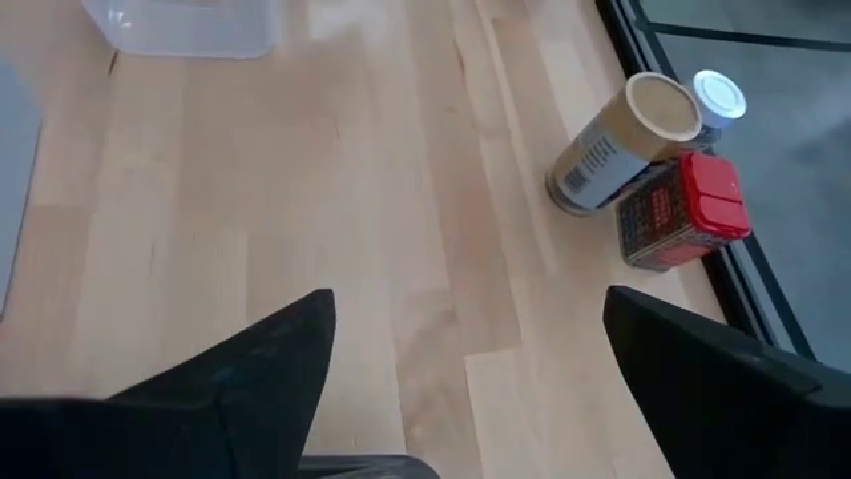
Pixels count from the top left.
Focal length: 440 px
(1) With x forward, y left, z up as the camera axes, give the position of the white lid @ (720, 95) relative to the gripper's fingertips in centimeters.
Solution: 20.9, -20.7, 12.5
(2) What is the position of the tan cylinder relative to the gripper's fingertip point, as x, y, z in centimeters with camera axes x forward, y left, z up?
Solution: 17.0, -13.2, 9.5
